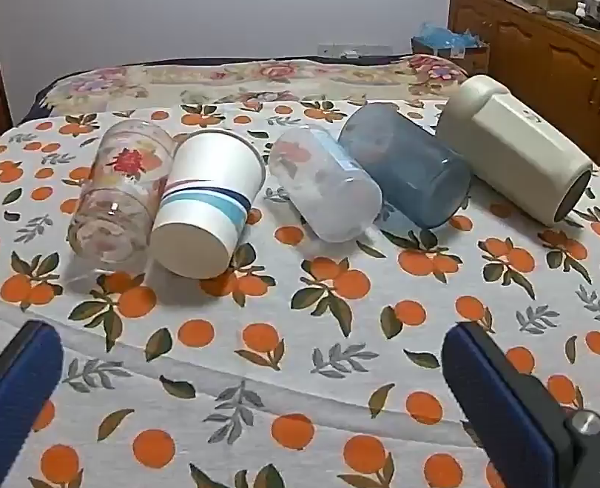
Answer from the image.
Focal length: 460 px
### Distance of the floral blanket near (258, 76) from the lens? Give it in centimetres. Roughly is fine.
About 138 cm.

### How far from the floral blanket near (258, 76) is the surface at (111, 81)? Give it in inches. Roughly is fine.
They're about 19 in apart.

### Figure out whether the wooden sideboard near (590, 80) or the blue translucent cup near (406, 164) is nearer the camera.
The blue translucent cup is closer to the camera.

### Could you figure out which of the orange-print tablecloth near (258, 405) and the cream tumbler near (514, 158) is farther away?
the cream tumbler

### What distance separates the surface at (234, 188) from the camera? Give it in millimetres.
About 284 mm.

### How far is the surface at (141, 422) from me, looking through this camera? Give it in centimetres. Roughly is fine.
21 cm, roughly.

